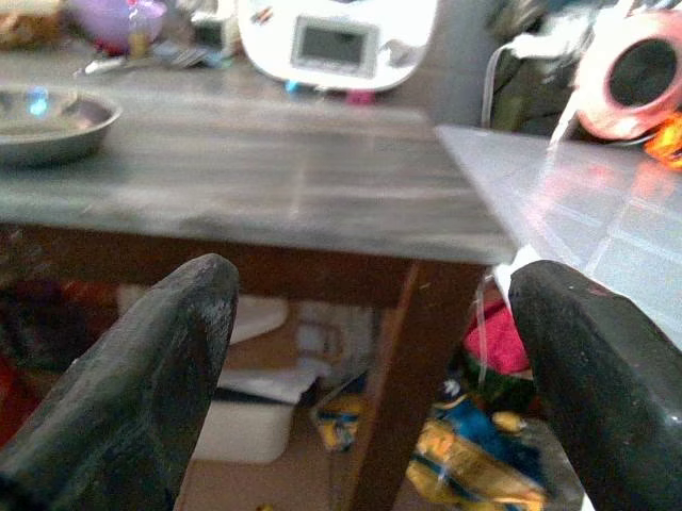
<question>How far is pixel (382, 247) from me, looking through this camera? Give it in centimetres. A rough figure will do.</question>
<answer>It's roughly 32 centimetres from the lens.</answer>
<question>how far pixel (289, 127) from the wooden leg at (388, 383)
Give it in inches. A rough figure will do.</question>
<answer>My estimate is 12 inches.</answer>
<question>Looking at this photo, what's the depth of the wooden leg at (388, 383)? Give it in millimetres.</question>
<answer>438 millimetres or so.</answer>
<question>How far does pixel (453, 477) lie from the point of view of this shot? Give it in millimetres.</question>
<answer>Looks like 744 millimetres.</answer>
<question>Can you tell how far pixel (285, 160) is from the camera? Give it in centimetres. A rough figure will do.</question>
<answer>The depth is 41 centimetres.</answer>
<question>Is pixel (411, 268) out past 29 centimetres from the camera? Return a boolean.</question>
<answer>True</answer>
